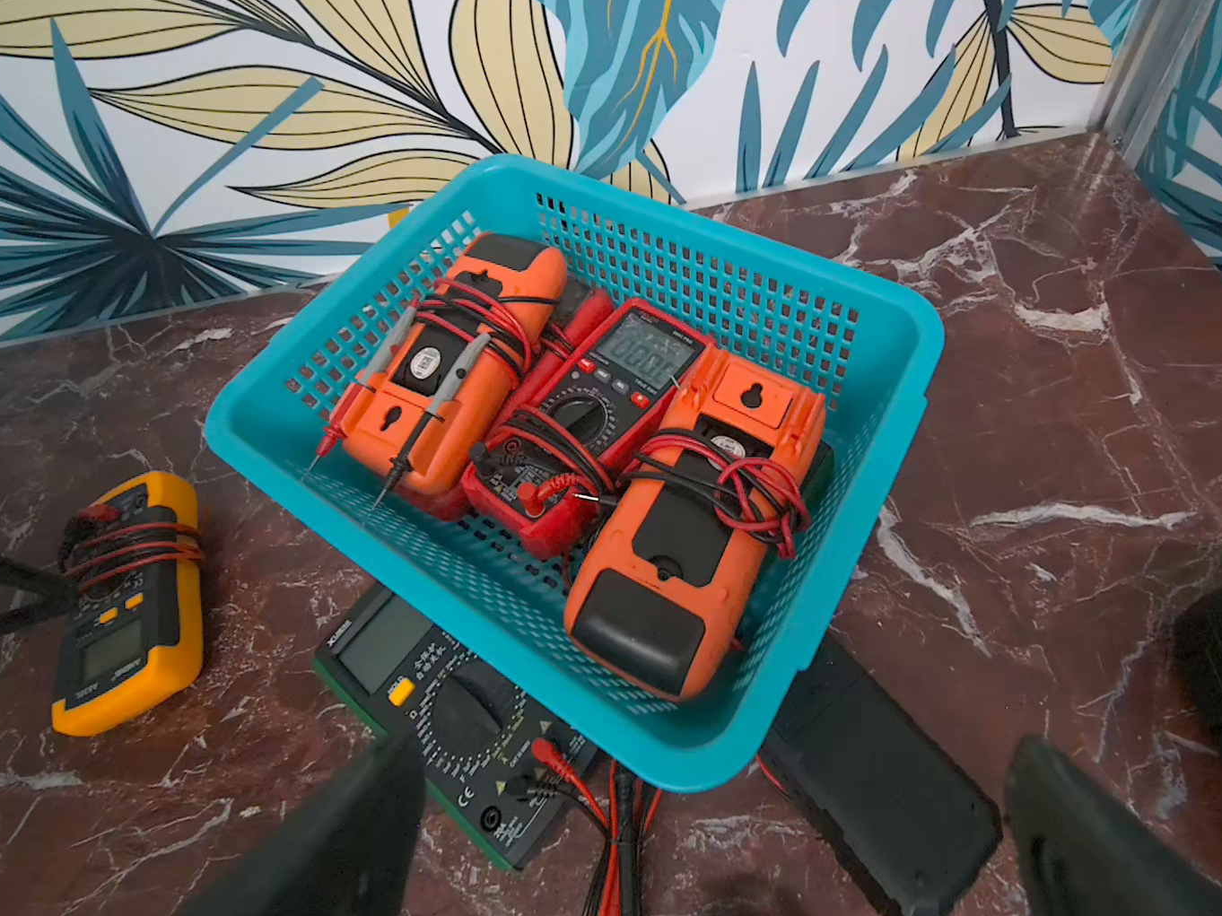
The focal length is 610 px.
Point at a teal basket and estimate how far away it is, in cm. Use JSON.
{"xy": [804, 314], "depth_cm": 38.6}
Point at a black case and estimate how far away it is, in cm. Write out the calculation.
Pixel: (900, 812)
Edges: (822, 836), (928, 737)
Span in the image = sqrt((928 - 822)^2 + (836 - 737)^2) = 145 px
Physical span ≈ 6.5 cm
Distance = focal length * physical span / span in the image = 610 * 6.5 / 145 = 27.3 cm
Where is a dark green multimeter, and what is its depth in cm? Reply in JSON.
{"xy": [415, 684], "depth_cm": 33.2}
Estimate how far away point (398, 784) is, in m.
0.090
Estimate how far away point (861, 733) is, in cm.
28.6
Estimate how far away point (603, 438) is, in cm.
37.1
